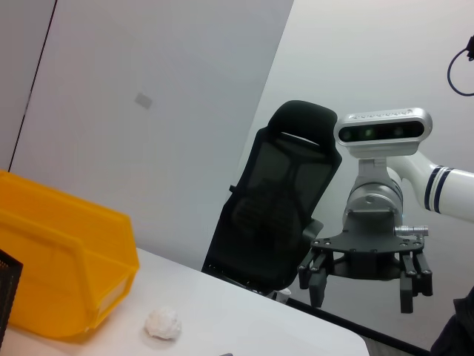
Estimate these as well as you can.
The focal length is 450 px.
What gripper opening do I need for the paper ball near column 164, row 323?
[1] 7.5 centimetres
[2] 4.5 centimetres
[2]
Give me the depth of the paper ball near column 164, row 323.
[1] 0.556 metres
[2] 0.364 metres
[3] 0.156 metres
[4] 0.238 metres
[1]
